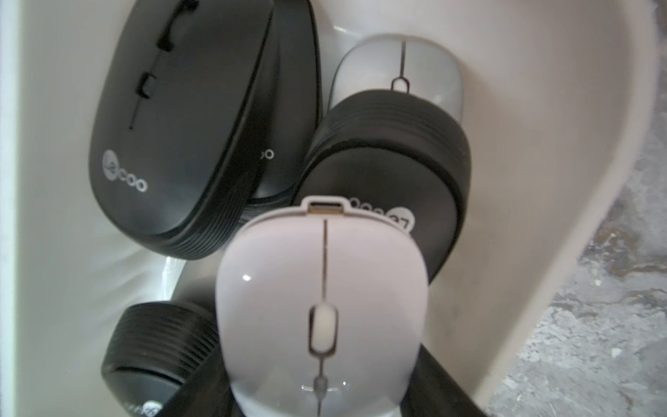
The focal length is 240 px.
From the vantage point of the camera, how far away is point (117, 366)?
0.092 meters

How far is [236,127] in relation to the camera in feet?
0.228

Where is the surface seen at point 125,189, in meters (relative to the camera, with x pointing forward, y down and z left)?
(0.073, -0.006, 0.066)

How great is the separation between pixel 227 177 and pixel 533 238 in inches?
3.80

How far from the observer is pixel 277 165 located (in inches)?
3.80

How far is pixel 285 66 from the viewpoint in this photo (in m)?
0.093

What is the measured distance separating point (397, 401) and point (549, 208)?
6.9 centimetres

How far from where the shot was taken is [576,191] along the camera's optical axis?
0.230ft

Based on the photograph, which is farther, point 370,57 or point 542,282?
point 370,57

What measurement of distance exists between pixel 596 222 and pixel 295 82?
101 mm

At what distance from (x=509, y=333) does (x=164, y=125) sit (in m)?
0.121

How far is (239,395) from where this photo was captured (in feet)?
0.217

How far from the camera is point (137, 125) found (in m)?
0.070

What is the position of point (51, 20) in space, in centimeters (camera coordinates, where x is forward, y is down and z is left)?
(6.0, -4.7, 7.6)

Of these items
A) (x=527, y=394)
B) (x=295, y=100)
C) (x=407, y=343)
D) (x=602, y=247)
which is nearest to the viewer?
(x=407, y=343)

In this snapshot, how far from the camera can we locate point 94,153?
7.5 centimetres

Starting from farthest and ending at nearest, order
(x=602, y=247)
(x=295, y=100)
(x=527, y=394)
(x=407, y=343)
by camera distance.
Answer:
(x=527, y=394) > (x=602, y=247) > (x=295, y=100) > (x=407, y=343)

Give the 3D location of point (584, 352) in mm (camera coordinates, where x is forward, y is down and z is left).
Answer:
(154, 80, -149)

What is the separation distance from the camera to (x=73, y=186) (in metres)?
0.080

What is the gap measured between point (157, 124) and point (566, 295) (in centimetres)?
21.2

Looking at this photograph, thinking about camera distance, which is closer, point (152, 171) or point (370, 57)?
point (152, 171)

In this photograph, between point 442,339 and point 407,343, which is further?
point 442,339
